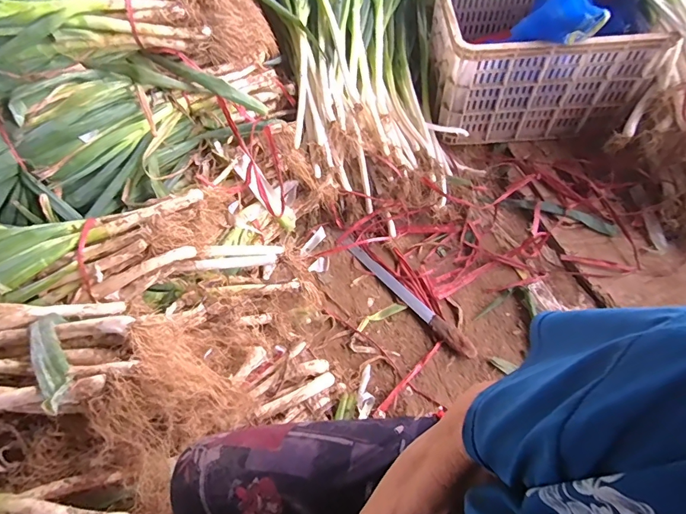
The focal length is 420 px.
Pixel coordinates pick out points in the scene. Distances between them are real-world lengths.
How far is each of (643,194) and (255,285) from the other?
0.997 metres

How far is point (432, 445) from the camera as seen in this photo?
14.37 inches

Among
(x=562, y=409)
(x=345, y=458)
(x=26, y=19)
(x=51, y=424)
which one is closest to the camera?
(x=562, y=409)

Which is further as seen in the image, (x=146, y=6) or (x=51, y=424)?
(x=146, y=6)

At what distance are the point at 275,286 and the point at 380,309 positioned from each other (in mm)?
291

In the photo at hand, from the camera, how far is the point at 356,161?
1.079 meters

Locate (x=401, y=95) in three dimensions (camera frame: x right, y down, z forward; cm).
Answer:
(15.9, -44.4, 113.8)

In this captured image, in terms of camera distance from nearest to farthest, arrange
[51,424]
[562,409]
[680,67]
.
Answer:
[562,409] → [51,424] → [680,67]

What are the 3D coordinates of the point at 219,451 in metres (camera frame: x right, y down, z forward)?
(-0.132, 0.207, 0.442)

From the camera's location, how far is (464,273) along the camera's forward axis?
3.398 ft

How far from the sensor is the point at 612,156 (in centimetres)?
111.8

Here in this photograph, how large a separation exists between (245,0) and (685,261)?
1.209 meters

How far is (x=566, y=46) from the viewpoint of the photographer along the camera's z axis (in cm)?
95.0

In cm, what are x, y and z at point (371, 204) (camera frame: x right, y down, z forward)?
(7.4, -13.6, 108.0)

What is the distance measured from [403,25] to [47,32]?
2.939 ft

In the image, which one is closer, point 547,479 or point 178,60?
point 547,479

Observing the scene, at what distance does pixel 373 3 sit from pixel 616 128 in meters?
0.755

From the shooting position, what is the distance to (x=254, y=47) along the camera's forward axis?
0.930m

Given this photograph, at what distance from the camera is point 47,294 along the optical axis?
71.7cm

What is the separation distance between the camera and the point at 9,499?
1.635 ft

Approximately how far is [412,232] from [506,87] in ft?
1.419

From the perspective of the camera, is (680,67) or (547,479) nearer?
(547,479)

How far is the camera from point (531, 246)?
1.045 meters
